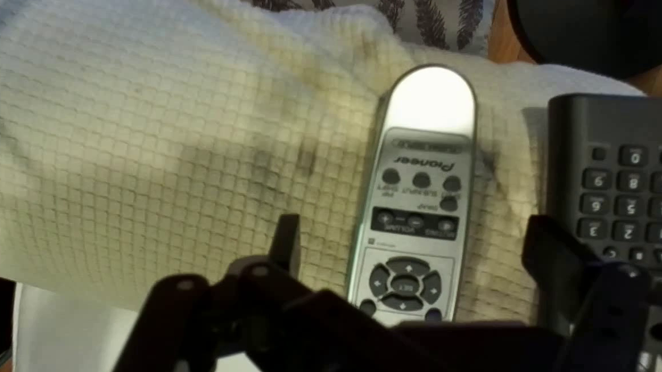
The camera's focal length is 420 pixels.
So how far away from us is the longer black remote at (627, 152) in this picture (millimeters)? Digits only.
164
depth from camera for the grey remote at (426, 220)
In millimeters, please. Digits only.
169
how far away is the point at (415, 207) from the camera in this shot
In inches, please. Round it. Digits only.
7
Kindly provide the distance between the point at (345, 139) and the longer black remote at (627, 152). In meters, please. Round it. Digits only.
0.11
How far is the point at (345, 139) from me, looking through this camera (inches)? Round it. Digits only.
8
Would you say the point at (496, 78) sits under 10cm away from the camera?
No.
